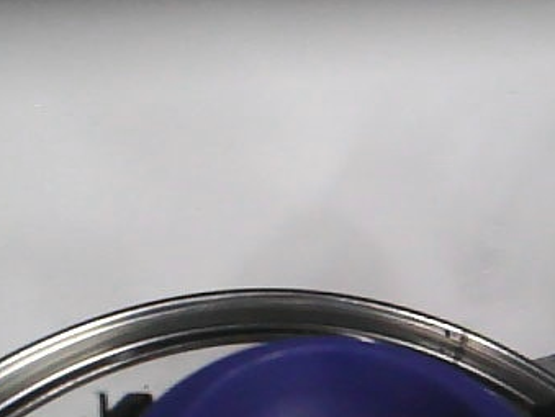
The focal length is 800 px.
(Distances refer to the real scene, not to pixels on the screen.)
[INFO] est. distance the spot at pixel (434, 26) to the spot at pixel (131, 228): 173 mm
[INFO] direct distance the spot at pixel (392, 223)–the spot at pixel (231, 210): 94 mm
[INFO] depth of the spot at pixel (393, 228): 438 mm
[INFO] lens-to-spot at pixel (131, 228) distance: 379 mm
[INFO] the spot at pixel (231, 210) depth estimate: 395 mm
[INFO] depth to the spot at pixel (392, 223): 435 mm
